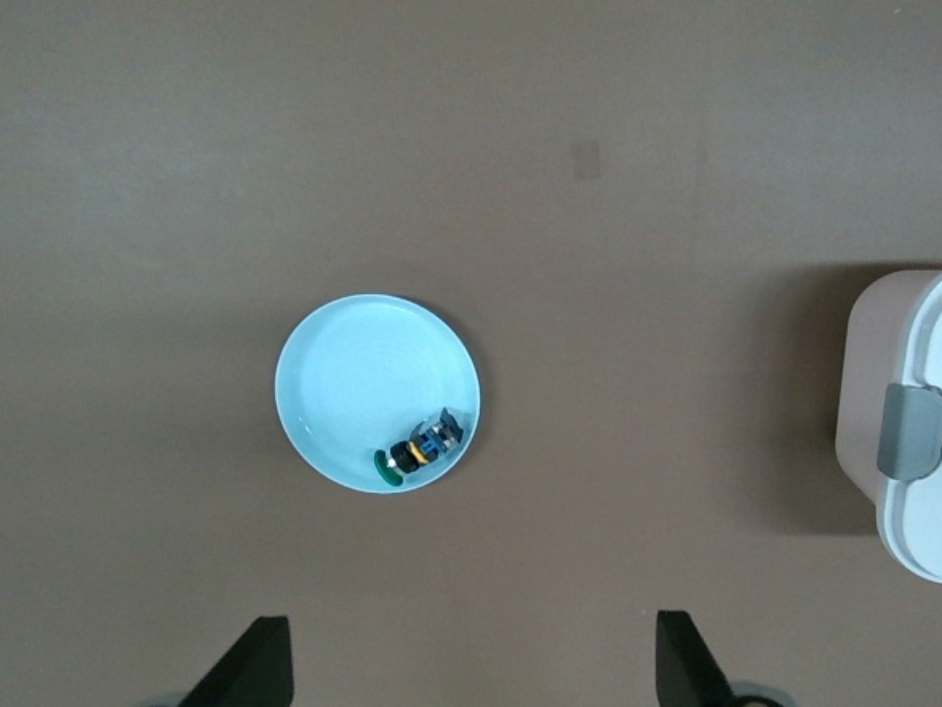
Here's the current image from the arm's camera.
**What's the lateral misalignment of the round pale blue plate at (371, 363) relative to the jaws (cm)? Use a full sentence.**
Relative to the jaws, the side-to-side position of the round pale blue plate at (371, 363) is 12.2cm left.

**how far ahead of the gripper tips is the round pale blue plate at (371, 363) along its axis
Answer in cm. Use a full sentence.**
Along the tool axis, the round pale blue plate at (371, 363) sits beyond the tool tip by 40.6cm.

